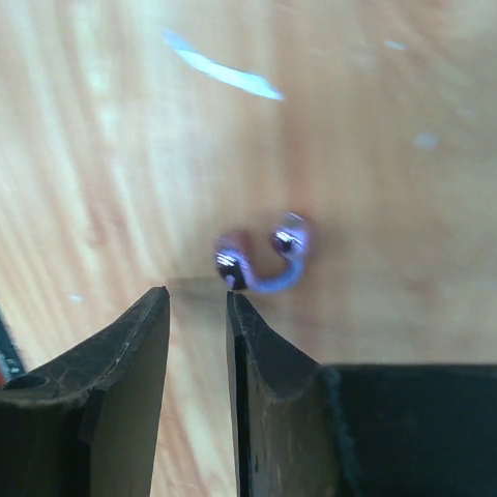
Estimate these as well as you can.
the glossy purple earbud near (290, 237) lateral side - Right
